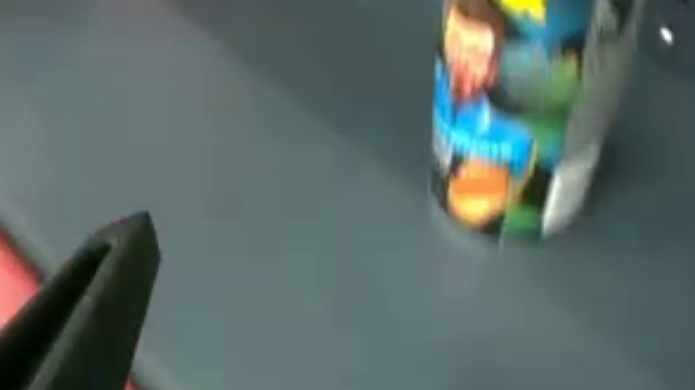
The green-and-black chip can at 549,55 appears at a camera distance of 245mm.
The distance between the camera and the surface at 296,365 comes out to 289mm.
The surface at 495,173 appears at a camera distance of 292mm.
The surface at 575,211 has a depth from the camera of 322mm.
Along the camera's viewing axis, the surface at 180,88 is 394mm out.
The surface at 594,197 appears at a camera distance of 339mm.
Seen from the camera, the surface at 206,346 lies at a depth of 295mm.
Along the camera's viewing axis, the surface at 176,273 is 319mm out.
